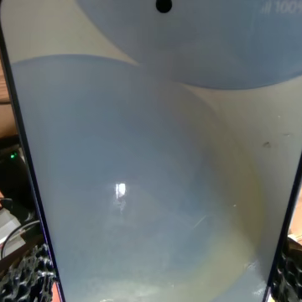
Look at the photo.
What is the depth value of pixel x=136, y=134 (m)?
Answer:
0.070 meters
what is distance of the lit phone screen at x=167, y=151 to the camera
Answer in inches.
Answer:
2.8 inches
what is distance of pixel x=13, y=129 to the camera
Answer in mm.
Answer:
504 millimeters
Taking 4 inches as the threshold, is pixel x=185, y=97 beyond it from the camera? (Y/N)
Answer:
N
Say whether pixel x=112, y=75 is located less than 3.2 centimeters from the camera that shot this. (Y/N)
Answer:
N
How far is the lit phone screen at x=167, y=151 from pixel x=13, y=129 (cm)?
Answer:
50.2 centimeters
